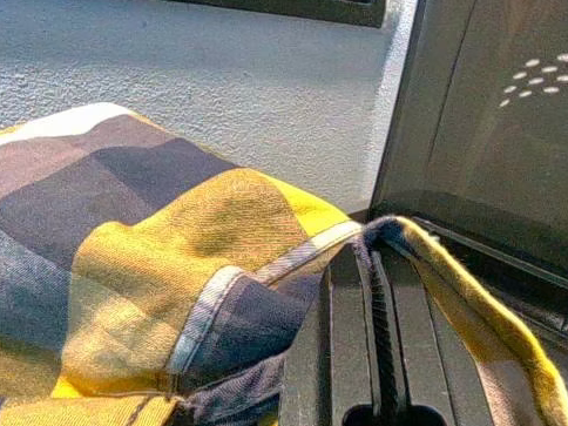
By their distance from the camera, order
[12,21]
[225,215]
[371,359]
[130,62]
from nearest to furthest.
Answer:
[371,359] → [225,215] → [12,21] → [130,62]

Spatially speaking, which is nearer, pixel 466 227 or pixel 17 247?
pixel 17 247

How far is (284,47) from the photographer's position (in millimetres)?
468

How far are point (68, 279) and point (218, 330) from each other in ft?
0.13

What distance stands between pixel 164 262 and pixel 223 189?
0.03 meters

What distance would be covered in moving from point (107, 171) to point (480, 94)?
258 mm

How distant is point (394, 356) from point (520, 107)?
271 mm

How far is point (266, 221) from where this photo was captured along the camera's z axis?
0.411ft

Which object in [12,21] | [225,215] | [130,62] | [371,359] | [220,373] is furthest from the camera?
[130,62]

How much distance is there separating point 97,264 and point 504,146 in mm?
276

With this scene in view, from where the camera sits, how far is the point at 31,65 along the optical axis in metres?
0.34

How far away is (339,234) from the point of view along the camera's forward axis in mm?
125

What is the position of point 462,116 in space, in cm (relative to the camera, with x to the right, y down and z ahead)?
(12.5, -6.7, 31.9)

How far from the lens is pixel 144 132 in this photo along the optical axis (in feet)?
0.56

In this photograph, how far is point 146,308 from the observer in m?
0.11

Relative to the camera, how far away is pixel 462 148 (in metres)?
0.32

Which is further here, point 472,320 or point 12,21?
point 12,21

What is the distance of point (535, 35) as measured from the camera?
0.28 meters

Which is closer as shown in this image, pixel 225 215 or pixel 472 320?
pixel 472 320

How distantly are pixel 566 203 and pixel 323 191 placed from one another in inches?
12.45

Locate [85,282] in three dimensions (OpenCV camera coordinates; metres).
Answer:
(-0.046, 0.016, 0.115)

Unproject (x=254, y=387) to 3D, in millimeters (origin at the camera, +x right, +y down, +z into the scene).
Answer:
(-6, 37, 103)

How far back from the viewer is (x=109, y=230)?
0.12 metres
